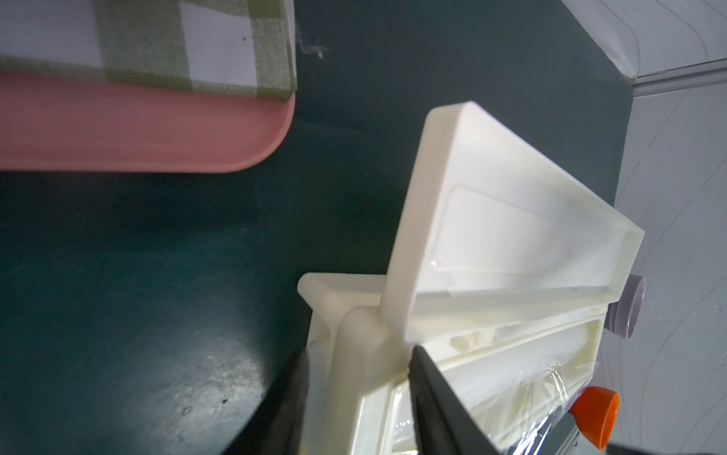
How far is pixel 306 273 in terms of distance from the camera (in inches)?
5.90

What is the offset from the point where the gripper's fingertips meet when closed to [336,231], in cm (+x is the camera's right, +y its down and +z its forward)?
(-1.5, -4.5, 6.3)

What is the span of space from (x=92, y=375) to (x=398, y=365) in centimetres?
12.5

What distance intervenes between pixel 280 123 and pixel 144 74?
0.05m

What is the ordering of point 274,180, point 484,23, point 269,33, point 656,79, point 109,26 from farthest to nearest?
1. point 656,79
2. point 484,23
3. point 274,180
4. point 269,33
5. point 109,26

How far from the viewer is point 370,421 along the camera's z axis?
88mm

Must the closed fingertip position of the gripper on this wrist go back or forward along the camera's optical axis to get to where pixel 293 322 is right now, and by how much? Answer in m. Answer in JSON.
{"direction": "forward", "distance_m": 0.056}

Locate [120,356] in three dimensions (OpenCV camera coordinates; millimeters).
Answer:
(-102, 54, 108)

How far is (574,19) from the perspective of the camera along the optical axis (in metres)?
0.32

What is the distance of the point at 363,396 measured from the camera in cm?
8.4

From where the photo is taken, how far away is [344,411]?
0.09 m

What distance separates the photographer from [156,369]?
116mm

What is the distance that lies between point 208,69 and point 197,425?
15.8 centimetres

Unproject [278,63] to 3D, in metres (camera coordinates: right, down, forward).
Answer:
(-0.036, -0.065, 0.112)

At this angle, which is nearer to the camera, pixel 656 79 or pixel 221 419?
pixel 221 419

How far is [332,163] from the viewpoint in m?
0.15

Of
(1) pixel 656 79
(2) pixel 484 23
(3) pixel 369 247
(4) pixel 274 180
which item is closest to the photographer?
(4) pixel 274 180

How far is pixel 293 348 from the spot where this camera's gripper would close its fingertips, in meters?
0.07

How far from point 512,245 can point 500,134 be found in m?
0.06

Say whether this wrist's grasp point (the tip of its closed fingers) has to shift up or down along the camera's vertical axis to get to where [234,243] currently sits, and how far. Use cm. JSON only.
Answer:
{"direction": "up", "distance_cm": 4.0}

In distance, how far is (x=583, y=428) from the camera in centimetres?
52.3

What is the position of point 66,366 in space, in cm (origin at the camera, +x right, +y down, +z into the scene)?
(-11.5, 5.3, 9.9)

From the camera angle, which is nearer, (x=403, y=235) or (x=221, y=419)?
(x=403, y=235)

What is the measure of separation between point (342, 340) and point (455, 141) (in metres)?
0.07

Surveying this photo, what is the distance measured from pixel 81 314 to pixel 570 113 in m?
0.50

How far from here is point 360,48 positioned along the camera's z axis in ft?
0.50

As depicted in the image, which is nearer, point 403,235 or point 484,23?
point 403,235
